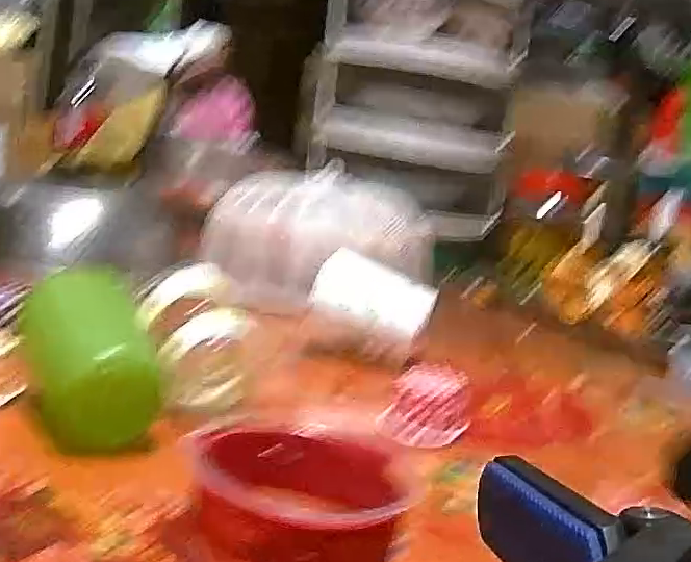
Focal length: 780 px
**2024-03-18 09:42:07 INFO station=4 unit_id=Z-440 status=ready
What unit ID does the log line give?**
The unit ID in the log line is Z-440.

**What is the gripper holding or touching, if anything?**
The gripper doesn't appear to be holding or touching anything.

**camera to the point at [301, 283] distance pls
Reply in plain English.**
The camera is 665 millimetres from the point at [301, 283].

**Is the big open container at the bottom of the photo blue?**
No, the big open container at the bottom is red.

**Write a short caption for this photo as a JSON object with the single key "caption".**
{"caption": "A blurry view of colourful cups and containers on an orange patterned surface"}

